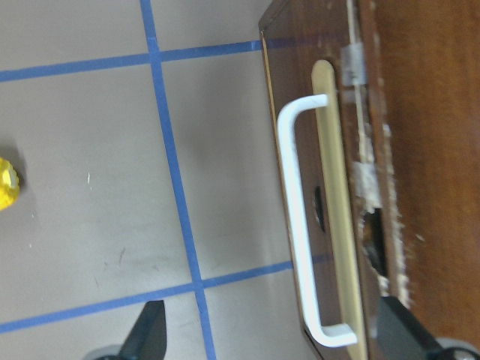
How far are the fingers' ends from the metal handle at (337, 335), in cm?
Approx. 10.1 centimeters
